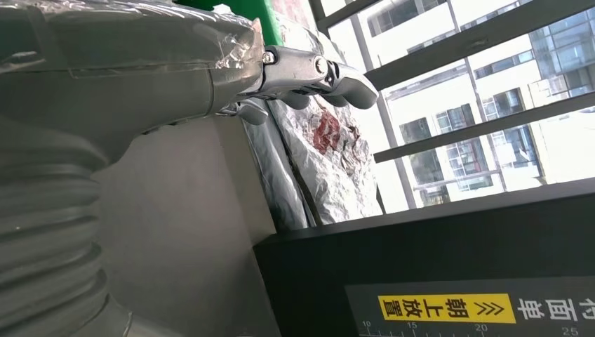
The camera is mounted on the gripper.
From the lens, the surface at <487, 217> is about 17.9 centimeters away.
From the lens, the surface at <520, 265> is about 17.3 centimeters away.
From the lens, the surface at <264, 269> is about 27.8 centimeters away.
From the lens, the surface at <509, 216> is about 17.3 centimeters away.
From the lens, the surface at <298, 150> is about 32.0 centimeters away.
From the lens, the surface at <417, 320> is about 21.1 centimeters away.
